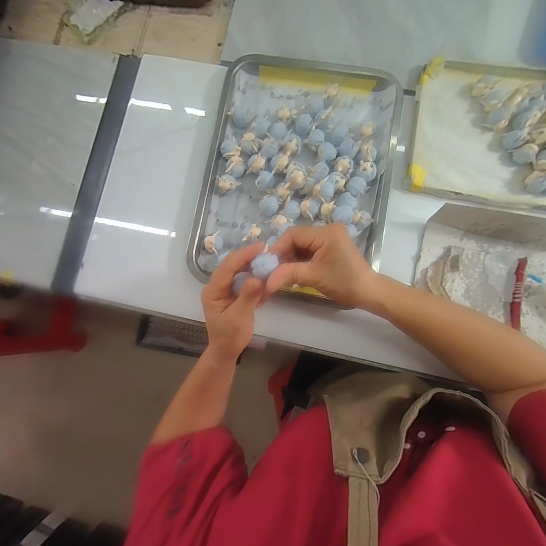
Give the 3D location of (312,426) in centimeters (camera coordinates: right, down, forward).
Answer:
(4.1, 16.1, 26.1)

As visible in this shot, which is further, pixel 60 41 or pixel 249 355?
pixel 249 355

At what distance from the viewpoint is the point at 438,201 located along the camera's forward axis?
1.160ft

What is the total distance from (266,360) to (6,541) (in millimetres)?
1197

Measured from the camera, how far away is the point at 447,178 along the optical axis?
0.36m

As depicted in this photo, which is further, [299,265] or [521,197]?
[521,197]

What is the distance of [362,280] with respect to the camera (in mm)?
233

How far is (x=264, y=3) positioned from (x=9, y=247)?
0.58 meters

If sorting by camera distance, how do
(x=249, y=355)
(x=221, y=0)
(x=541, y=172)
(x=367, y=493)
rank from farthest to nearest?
(x=249, y=355) → (x=221, y=0) → (x=541, y=172) → (x=367, y=493)

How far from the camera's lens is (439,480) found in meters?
0.19

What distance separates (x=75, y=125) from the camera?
41.0cm

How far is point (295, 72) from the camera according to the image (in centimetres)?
38.4

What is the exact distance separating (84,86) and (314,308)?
1.741 feet

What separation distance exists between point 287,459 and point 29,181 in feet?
1.80

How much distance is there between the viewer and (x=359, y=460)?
209 mm

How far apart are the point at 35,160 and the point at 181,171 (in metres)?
0.24

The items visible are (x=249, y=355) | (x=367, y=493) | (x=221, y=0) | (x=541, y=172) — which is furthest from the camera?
(x=249, y=355)

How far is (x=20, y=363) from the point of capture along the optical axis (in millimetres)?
1334

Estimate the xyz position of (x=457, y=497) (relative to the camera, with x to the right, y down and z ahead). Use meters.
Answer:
(0.135, 0.165, 0.182)

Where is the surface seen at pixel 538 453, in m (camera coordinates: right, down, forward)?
(0.221, 0.150, 0.207)

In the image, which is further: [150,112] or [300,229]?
[150,112]

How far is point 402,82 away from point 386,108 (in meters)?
0.06

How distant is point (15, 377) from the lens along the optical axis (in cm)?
132.1
